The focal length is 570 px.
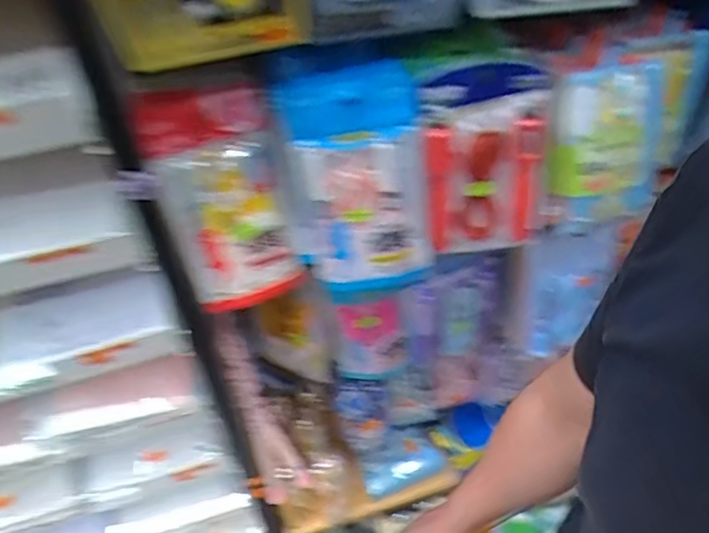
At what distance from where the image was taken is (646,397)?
0.922 ft

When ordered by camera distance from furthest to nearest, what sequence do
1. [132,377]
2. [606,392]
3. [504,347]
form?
[504,347] → [132,377] → [606,392]

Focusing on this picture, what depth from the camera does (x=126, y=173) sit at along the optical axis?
1.845 feet

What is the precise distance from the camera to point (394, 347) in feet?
3.08

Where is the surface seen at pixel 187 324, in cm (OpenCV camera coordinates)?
(-20.7, 7.2, 70.4)

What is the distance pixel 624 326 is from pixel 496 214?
44.7cm

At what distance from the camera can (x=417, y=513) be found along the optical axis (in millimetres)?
1189

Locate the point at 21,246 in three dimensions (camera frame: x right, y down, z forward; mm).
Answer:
(-356, -21, 607)

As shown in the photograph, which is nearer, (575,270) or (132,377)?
(132,377)

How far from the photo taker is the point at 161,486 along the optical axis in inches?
35.09

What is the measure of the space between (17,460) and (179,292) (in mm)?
329

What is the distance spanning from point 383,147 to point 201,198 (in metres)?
0.23

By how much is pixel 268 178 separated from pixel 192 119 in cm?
11.2

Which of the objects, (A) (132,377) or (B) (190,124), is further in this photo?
(A) (132,377)

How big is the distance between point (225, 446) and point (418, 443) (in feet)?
1.58

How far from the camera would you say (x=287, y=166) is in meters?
0.70

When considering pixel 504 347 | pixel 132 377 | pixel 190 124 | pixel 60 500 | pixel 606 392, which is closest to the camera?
pixel 606 392

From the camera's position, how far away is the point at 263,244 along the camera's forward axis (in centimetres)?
71.4

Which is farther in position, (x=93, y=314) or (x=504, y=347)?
(x=504, y=347)

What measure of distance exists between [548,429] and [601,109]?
1.413 feet

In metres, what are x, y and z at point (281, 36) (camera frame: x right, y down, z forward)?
(-0.081, -0.254, 0.627)

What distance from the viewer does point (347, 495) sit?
1133 mm

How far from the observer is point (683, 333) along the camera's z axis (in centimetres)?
27.6
